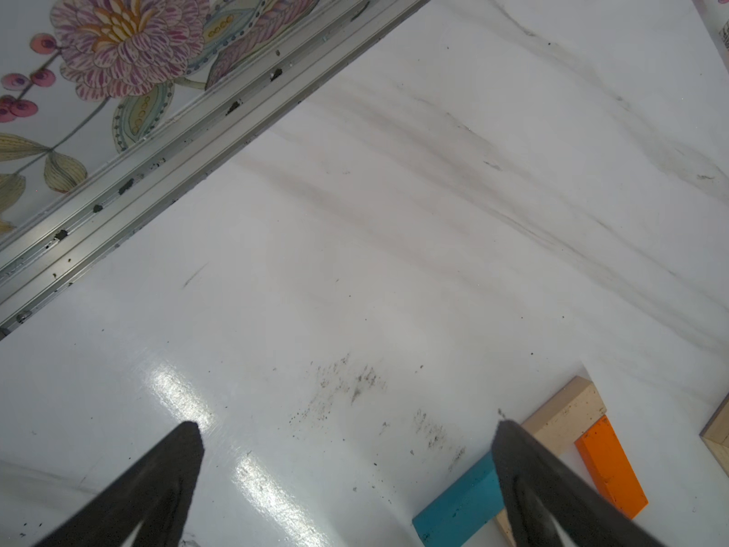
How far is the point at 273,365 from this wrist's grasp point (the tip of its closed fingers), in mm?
131

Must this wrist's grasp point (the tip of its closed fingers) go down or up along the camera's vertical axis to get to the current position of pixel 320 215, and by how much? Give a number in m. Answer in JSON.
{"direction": "up", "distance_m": 0.087}

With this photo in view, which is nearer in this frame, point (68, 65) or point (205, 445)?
point (68, 65)

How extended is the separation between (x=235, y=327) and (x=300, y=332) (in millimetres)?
44

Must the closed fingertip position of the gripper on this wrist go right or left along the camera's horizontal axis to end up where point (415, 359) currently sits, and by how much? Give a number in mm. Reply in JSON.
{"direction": "right", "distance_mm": 43}

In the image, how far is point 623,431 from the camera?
289mm

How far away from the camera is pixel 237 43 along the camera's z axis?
0.225 metres

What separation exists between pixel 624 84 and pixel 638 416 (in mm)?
279

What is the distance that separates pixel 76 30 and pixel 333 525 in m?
0.323

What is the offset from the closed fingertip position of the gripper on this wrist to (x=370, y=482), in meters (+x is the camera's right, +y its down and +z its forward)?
(0.009, 0.098, 0.136)

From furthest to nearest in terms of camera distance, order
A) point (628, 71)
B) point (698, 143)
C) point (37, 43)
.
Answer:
point (698, 143) > point (628, 71) > point (37, 43)

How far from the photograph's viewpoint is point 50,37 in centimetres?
13.8

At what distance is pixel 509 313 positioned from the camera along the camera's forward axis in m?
0.257

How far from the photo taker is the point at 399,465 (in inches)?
9.36

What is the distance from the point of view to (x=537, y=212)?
261mm

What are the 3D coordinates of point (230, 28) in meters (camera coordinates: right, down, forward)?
(-0.096, -0.164, 0.211)

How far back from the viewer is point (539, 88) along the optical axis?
0.847ft

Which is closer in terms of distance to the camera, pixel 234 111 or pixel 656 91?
pixel 234 111

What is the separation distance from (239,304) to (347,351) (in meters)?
0.083

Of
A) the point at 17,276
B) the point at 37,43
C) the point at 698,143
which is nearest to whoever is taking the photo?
the point at 37,43

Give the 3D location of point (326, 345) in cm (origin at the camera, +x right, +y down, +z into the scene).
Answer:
(-2.8, 4.8, 22.1)

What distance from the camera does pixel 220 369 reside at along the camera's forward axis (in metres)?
0.204

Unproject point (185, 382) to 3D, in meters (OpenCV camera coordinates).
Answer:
(-0.119, 0.067, 0.199)

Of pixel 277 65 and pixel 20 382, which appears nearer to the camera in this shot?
pixel 20 382

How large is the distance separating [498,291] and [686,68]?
0.275m

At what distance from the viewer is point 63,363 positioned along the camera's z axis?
0.597 feet

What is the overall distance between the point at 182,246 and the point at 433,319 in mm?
186
